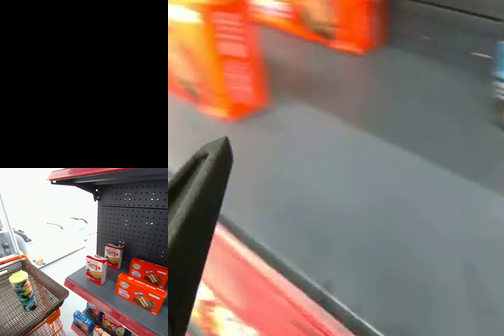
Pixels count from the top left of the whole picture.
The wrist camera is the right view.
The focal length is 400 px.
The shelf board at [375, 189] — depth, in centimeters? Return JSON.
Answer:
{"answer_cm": 27.9}
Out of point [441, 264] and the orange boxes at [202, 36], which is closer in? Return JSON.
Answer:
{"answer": "point [441, 264]"}
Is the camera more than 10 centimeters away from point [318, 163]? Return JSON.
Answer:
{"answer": true}
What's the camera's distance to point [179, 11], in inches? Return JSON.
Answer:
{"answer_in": 11.9}
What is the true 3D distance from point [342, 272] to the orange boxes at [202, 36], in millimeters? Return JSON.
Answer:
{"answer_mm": 196}
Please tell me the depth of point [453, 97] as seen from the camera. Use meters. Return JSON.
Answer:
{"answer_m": 0.368}
